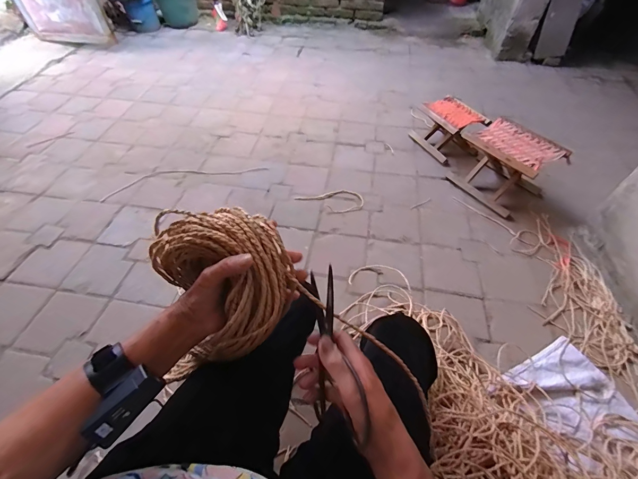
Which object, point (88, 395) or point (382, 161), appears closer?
point (88, 395)

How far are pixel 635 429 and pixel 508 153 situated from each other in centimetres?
95.0

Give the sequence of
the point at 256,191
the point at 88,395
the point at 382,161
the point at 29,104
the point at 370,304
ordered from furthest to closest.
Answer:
the point at 29,104, the point at 382,161, the point at 256,191, the point at 370,304, the point at 88,395

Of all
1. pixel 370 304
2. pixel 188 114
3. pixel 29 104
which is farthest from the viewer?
pixel 29 104

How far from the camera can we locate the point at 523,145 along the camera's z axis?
50.03 inches

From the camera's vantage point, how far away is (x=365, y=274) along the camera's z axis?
3.669ft

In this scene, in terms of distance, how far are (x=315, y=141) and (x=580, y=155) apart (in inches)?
57.20

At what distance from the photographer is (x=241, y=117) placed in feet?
5.954

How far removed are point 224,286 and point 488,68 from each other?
2.639m

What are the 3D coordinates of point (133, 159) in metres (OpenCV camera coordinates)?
(-0.916, -0.394, 1.541)

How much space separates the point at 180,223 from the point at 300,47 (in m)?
2.666

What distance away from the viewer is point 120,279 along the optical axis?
1100mm

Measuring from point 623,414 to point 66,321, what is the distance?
5.613ft

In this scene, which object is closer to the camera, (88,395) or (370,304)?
(88,395)

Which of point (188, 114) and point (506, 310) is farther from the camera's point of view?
point (188, 114)

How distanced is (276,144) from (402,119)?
75.7 centimetres

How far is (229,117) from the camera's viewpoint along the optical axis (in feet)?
5.948

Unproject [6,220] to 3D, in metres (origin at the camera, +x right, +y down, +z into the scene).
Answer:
(-1.289, -0.078, 1.287)

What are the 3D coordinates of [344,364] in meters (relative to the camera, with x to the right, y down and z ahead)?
(0.026, 0.129, 0.322)

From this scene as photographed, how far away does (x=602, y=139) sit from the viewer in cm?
173.1

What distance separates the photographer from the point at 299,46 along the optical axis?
2.541 m

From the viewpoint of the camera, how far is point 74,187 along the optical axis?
56.03 inches

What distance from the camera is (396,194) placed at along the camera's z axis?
1395mm
